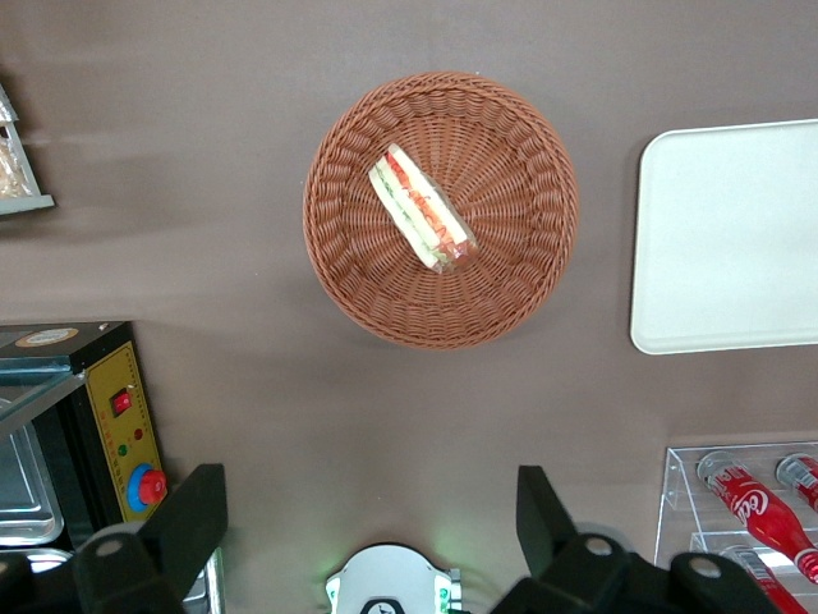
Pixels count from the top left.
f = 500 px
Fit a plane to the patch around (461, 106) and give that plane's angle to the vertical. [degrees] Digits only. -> 27
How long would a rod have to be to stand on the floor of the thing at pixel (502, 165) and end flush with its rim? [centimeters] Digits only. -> 4.5
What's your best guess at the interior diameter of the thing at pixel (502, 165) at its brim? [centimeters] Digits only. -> 27.5
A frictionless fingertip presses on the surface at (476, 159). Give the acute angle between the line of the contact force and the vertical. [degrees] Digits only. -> 4
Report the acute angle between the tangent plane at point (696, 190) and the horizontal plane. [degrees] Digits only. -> 0
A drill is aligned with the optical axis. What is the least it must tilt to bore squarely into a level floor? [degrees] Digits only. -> 17
